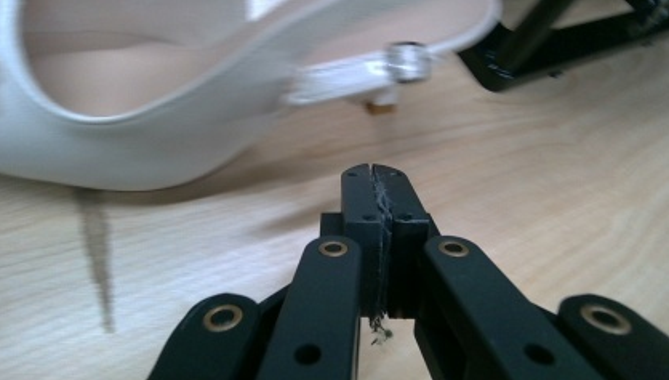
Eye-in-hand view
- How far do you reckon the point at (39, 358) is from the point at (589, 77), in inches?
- About 13.4 inches
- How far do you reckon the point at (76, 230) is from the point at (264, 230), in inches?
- About 2.7 inches
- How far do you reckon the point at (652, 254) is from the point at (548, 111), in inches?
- About 3.9 inches
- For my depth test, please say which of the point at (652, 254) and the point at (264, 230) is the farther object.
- The point at (652, 254)
